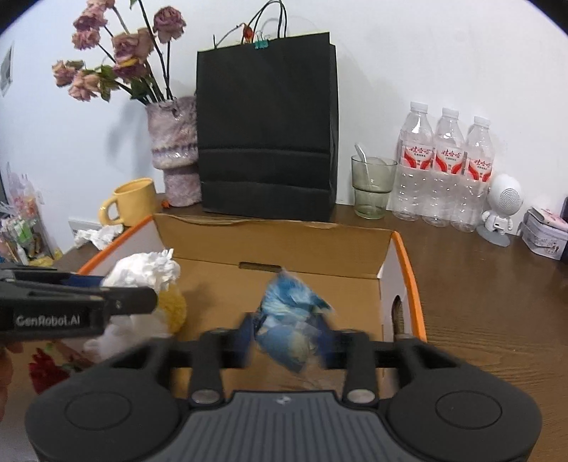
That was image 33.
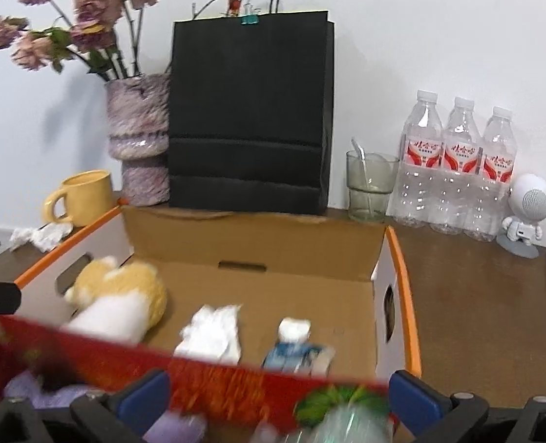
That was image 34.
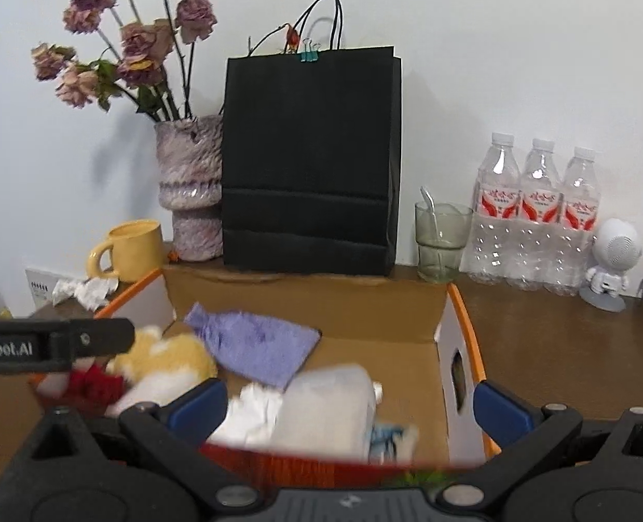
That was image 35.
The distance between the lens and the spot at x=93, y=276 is 52 cm.
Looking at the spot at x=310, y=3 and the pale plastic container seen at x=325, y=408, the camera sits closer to the pale plastic container seen at x=325, y=408.
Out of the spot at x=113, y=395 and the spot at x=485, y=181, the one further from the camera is the spot at x=485, y=181.
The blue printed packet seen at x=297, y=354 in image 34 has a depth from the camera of 27 cm.
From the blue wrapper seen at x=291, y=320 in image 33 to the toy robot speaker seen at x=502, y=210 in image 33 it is 50 cm.
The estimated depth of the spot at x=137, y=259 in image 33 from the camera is 19 cm.
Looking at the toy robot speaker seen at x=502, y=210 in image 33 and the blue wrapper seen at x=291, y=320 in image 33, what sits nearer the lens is the blue wrapper.
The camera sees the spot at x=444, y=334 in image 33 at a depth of 24 cm.
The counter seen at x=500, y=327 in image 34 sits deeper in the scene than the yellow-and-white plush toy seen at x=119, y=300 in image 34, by 5 cm.
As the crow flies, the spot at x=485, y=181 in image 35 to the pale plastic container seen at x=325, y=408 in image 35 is 40 cm.
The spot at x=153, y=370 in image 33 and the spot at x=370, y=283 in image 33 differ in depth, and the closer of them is the spot at x=153, y=370 in image 33.
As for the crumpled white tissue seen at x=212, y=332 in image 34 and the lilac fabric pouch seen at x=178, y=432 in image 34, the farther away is the crumpled white tissue.
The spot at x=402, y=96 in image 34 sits 56 cm from the camera.
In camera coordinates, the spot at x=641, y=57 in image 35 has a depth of 38 cm.
